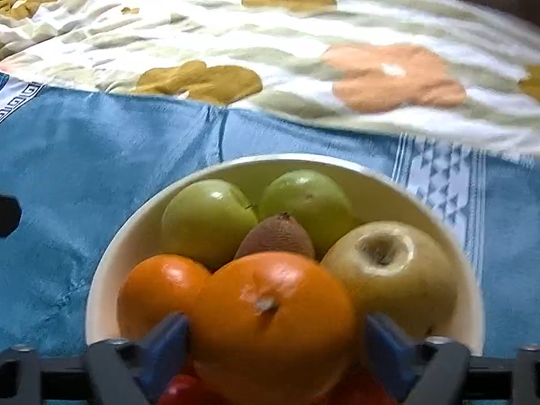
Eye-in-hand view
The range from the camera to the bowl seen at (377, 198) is 0.26 m.
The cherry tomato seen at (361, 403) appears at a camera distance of 0.17 m.
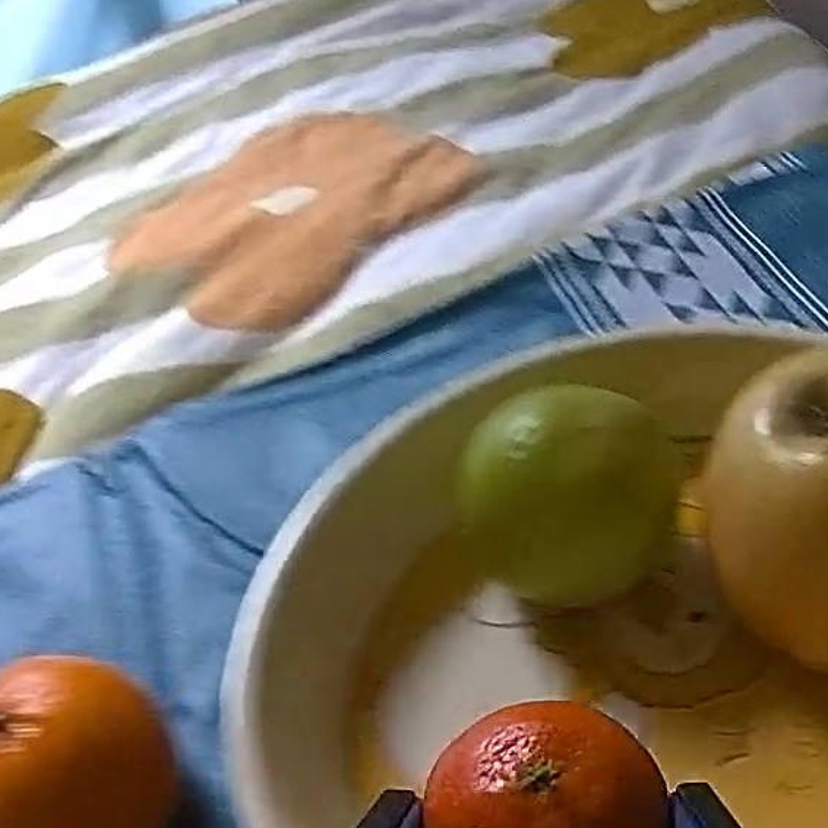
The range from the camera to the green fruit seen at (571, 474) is 0.24 m.
